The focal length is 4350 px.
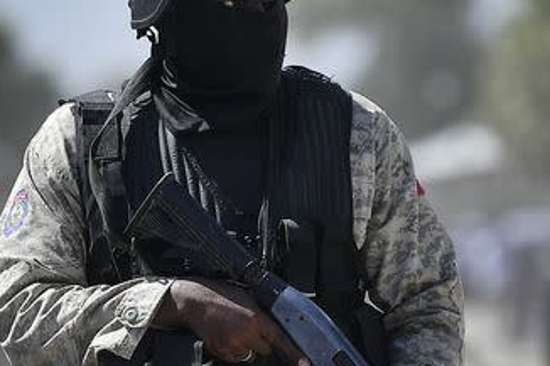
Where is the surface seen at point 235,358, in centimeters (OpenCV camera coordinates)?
(-7, 32, 781)

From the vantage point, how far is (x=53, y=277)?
814 cm

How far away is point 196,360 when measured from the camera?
7794 millimetres

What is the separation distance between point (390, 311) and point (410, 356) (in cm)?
18

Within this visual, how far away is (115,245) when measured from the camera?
810cm

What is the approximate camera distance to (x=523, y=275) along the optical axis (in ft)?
252

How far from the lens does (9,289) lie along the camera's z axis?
26.6 feet

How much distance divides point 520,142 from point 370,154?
71178 millimetres

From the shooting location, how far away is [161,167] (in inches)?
318

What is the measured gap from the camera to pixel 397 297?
841 cm

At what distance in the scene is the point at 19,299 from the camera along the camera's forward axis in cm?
807

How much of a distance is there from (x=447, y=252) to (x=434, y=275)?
10cm

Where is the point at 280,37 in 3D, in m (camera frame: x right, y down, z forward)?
(0.01, -0.28, 8.30)

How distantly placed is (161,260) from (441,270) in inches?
26.3

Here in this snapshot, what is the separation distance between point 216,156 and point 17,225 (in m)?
0.40

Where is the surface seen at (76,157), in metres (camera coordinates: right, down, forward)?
(-0.37, -0.05, 8.22)

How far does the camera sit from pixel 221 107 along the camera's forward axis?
328 inches

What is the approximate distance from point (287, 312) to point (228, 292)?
4.7 inches
